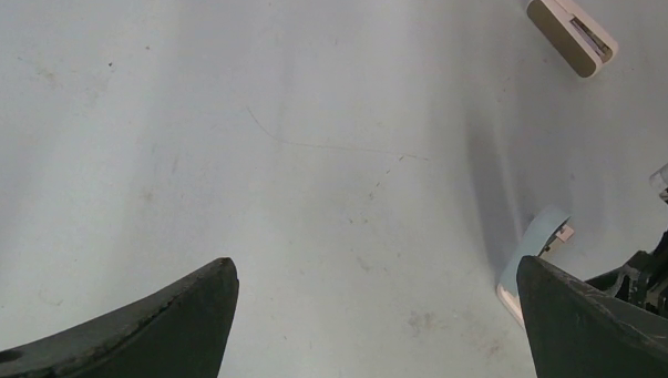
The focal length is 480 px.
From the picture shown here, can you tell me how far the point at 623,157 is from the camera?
47.0cm

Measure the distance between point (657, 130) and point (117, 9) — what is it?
0.547m

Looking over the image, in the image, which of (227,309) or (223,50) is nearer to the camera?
(227,309)

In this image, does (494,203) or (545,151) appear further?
(545,151)

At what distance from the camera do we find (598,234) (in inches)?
17.05

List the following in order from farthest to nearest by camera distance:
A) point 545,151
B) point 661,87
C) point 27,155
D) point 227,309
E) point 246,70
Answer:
point 661,87
point 545,151
point 246,70
point 27,155
point 227,309

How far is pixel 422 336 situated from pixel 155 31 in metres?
0.333

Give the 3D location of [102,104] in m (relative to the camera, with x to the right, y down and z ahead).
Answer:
(-0.176, -0.064, 0.387)

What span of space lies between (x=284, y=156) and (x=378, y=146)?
8.3 cm

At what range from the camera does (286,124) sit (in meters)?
0.411

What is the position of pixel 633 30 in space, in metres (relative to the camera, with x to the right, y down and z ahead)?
(0.358, -0.190, 0.539)

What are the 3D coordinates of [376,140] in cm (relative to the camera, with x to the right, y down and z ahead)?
(3.8, -4.3, 42.2)

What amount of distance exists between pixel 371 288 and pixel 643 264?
193 millimetres

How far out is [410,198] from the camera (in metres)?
0.409

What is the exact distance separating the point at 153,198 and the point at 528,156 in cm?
33.4

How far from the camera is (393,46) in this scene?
46.0 cm

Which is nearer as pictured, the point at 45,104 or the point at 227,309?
the point at 227,309

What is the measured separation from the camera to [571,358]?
0.100 metres

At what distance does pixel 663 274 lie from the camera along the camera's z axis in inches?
10.21

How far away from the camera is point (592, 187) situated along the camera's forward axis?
17.72 inches

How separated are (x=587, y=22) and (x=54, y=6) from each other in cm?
50.2

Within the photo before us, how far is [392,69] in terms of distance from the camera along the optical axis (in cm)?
45.0

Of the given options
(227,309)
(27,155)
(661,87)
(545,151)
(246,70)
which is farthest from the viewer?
(661,87)
